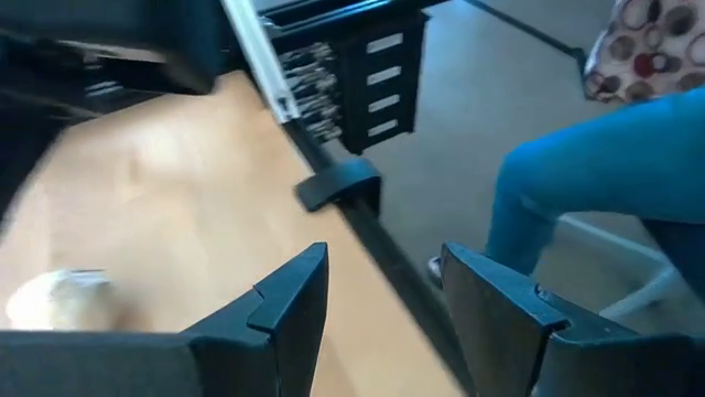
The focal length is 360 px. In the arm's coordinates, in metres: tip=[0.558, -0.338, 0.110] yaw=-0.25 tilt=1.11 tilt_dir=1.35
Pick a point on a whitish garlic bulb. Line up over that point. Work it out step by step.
Whitish garlic bulb: pixel (55, 298)
Where the gripper would land: (387, 372)
Error right in the image ≈ -0.164 m
Error up in the image ≈ 0.025 m
Image right, in the arm's axes = (cos(yaw), sin(yaw)) = (cos(-0.25), sin(-0.25)) = (0.969, -0.247)
Image up, in the arm's axes = (-sin(yaw), cos(yaw)) = (0.247, 0.969)
Move = error right × image right + error up × image up = -0.164 × (0.969, -0.247) + 0.025 × (0.247, 0.969) = (-0.153, 0.065) m
Goal = tip + move = (0.558, -0.338) + (-0.153, 0.065) = (0.405, -0.273) m
Distance to move = √((-0.153)² + 0.065²) = 0.166 m
Lined up to begin with (within 0.02 m)? 0.166 ≥ 0.02, so no
